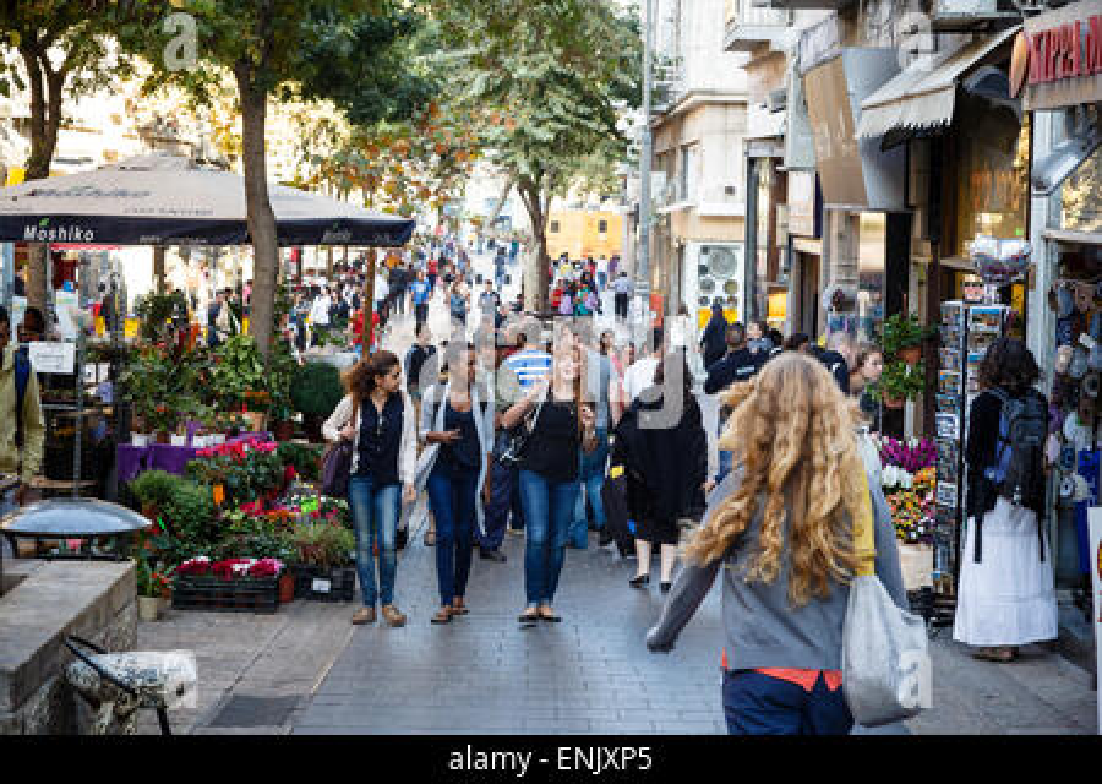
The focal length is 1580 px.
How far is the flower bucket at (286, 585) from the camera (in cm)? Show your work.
Opposite edges: (286, 569), (286, 603)
Physical size: about 23.1 cm
Size in the image = 603 - 569 = 34 px
Depth = focal length * physical size / size in the image = 1580 * 23.1 / 34 = 1073.5 cm
